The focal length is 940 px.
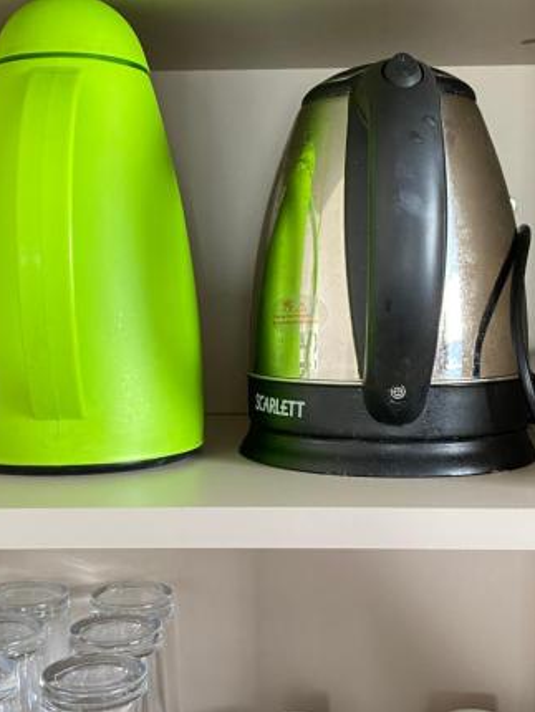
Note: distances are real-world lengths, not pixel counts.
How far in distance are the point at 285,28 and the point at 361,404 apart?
28 centimetres

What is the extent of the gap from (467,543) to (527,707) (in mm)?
391

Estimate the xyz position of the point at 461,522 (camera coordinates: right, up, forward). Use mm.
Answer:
(97, -84, 474)

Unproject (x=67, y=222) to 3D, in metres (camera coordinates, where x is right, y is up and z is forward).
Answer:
(-0.11, 0.08, 0.53)

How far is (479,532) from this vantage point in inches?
18.7

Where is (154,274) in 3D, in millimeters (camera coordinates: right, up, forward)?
(-69, 50, 577)

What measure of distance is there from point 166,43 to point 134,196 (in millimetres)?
179

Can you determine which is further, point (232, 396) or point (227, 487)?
point (232, 396)

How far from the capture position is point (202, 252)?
775 millimetres

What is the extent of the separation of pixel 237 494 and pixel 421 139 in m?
0.21

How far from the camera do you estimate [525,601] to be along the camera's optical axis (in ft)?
2.58

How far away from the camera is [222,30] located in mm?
659

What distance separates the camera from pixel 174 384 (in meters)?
0.58

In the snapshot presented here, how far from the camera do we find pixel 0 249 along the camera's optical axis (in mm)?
549

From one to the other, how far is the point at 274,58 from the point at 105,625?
0.44 metres

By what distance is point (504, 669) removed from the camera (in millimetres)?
788

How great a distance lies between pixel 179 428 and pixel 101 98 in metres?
0.20

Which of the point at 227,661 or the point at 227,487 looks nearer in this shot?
the point at 227,487

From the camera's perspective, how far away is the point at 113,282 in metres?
0.55

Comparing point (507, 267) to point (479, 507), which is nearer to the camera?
point (479, 507)

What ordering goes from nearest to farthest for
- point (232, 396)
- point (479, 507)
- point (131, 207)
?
point (479, 507)
point (131, 207)
point (232, 396)

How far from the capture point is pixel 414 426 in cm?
54

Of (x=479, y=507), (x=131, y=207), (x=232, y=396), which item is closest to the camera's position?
(x=479, y=507)
